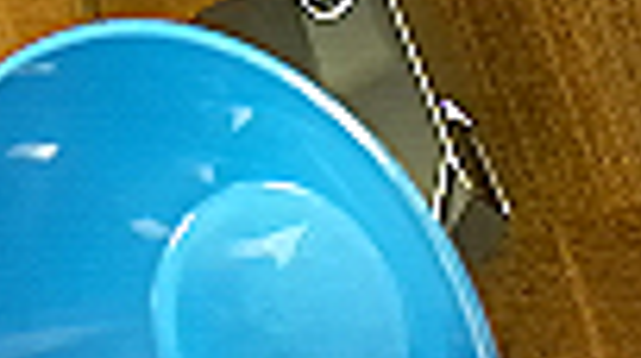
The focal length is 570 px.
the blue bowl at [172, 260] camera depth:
20.0 cm
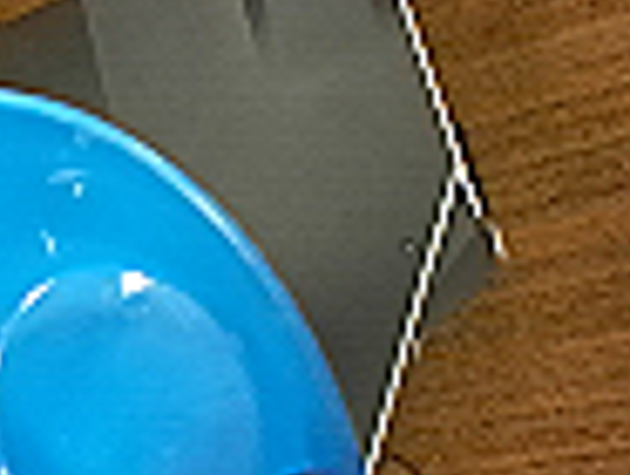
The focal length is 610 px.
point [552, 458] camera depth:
65.3 cm
